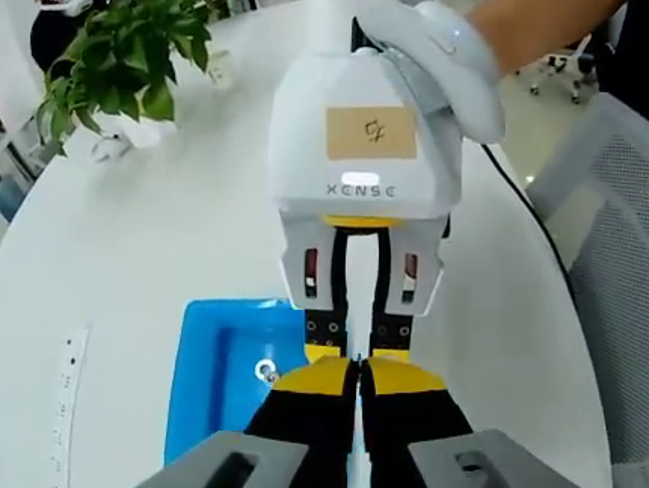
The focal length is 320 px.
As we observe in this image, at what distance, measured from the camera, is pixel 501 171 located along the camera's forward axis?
353 mm

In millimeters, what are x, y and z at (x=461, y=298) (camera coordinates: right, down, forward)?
(127, 53, 279)

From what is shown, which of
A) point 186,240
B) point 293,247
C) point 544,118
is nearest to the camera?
point 293,247

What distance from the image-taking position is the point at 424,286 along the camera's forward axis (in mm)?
162

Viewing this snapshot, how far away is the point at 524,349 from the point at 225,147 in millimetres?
507

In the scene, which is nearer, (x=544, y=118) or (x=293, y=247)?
(x=293, y=247)

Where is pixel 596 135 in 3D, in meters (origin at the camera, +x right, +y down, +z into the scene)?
(0.285, -0.109, 0.230)

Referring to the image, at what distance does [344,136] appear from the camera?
0.088 m

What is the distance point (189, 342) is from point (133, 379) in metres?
0.118

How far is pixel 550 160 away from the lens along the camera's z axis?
11.67 inches

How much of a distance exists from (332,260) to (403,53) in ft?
0.357

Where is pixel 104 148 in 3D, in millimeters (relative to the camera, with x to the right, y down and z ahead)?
(-506, -198, 576)

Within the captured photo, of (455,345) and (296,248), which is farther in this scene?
(455,345)

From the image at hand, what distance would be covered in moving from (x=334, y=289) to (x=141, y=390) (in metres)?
0.269

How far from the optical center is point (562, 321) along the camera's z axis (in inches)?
9.31

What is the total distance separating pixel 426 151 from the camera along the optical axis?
0.087 metres

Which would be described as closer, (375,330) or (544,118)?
(375,330)

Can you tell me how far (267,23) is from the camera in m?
1.029

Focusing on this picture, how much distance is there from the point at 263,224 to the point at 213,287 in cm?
9.8

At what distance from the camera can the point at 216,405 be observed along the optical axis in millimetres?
258

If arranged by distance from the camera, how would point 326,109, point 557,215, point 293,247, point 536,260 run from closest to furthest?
point 326,109, point 293,247, point 536,260, point 557,215

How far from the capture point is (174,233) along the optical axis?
0.404m

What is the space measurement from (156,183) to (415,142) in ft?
1.689
